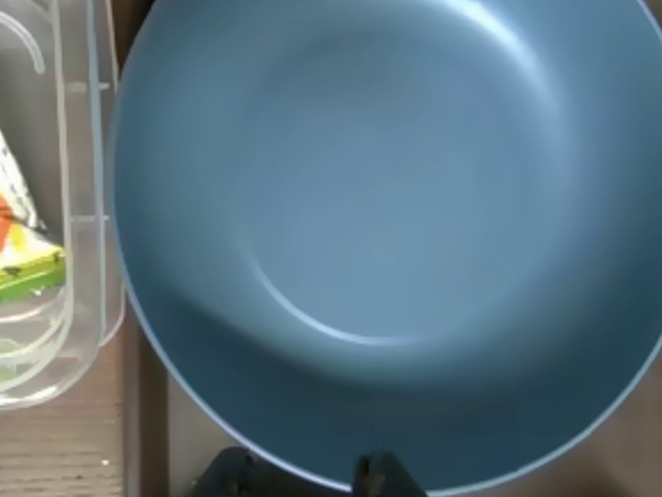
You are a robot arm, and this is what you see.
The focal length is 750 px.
Prompt: Estimate depth: the point at x=166, y=308. In millimetres, please.
Response: Approx. 237 millimetres

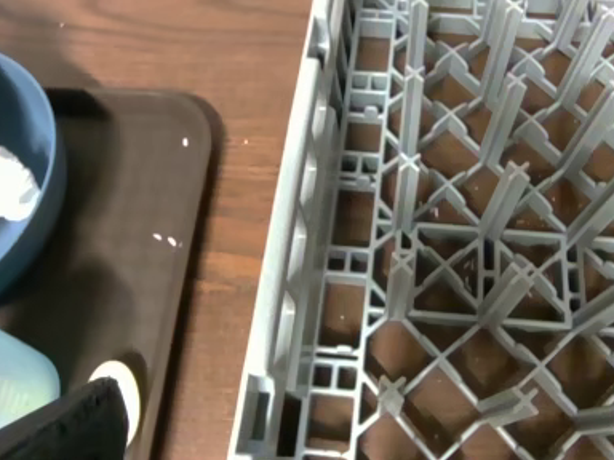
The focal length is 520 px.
Prompt: Estimate depth: the point at x=72, y=312. In millimetres, please.
Response: Approx. 334 millimetres

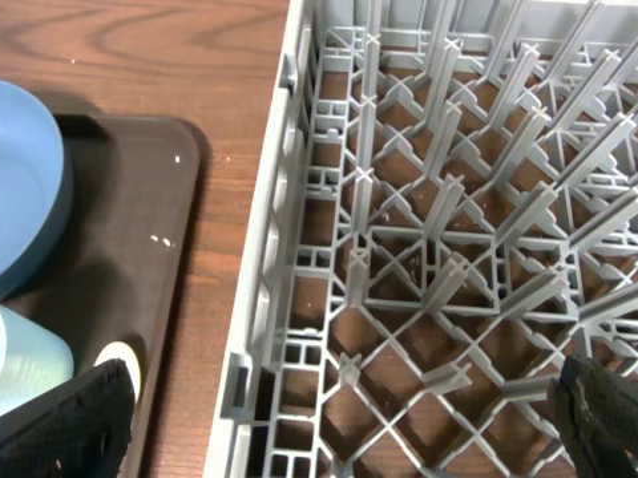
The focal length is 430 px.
Prompt: Estimate depth: the point at x=399, y=129. In millimetres, please.
Response: Approx. 360 millimetres

